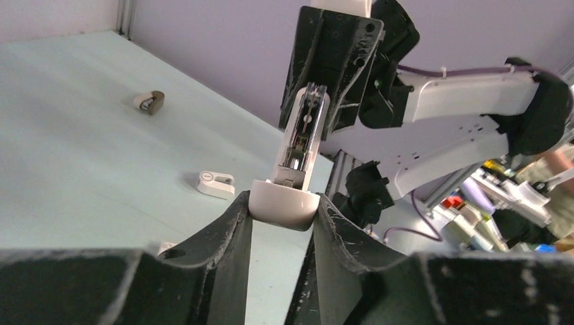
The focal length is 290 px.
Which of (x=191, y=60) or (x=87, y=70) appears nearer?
(x=87, y=70)

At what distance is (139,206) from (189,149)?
173 millimetres

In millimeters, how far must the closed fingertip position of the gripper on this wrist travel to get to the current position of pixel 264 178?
466

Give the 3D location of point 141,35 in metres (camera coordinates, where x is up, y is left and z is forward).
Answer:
(0.377, 0.437, 0.851)

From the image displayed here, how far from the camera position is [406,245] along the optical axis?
66.2 cm

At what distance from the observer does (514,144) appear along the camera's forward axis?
1.423 ft

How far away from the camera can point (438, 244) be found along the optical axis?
72.9cm

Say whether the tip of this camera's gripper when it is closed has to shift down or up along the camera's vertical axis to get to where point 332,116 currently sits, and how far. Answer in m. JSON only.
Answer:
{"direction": "up", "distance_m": 0.056}

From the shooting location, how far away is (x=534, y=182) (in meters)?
1.314

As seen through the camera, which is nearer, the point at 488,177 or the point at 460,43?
the point at 460,43

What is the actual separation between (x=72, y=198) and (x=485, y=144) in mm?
608

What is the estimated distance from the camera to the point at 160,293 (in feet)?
0.152

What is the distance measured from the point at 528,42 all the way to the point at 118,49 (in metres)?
0.947

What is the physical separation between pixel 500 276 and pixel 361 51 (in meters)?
0.258

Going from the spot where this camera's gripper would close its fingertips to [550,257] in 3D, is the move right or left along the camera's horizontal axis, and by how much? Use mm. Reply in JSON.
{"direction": "right", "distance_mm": 33}

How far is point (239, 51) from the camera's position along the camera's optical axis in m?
0.796

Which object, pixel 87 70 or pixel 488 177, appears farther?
pixel 488 177

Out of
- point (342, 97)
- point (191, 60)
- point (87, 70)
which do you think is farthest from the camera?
point (191, 60)

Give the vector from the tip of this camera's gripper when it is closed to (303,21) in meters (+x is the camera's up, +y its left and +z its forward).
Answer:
(0.149, -0.016, 0.119)

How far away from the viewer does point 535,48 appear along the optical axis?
61.5 centimetres

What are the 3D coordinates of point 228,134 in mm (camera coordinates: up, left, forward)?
(66, 139, 668)

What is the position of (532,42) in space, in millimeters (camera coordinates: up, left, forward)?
(255, -516, 612)

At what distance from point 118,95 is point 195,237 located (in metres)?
0.621

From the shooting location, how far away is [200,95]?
29.15 inches

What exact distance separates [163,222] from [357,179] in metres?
0.329

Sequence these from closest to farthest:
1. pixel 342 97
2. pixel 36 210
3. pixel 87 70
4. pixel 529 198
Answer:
pixel 342 97 → pixel 36 210 → pixel 87 70 → pixel 529 198

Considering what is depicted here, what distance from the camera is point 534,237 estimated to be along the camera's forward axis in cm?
130.4
